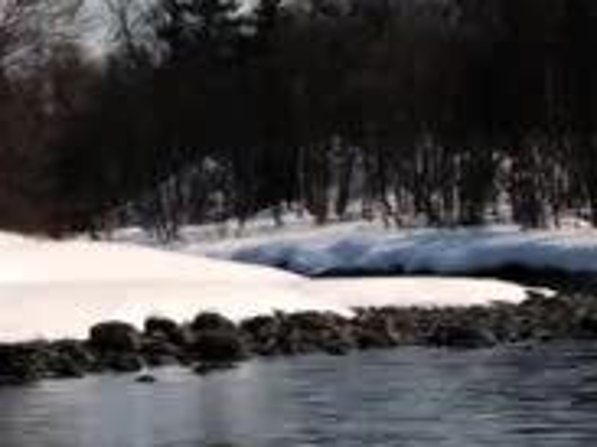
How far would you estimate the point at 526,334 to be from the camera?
35489 millimetres

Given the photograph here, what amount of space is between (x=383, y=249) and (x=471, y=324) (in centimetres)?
3691

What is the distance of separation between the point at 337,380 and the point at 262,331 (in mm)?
6280

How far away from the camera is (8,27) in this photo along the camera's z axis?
1962 inches

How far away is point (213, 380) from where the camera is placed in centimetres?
2734

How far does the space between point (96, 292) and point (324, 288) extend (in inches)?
252

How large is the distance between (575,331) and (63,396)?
13.1 m

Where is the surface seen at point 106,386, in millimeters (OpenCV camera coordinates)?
(-2323, 1968, 26554)

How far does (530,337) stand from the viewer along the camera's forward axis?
115 ft

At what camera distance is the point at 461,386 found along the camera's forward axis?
2581 cm

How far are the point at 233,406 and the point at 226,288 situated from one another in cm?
1268

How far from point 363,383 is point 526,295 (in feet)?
57.8

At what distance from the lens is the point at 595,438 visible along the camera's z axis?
1970 centimetres

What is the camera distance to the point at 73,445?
1986 cm

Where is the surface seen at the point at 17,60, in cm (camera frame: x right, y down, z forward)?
(-655, -381, 5125)

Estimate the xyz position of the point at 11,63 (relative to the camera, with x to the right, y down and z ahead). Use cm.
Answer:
(-671, -374, 5129)

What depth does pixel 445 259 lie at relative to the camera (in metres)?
68.4

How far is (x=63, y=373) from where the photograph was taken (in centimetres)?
2837
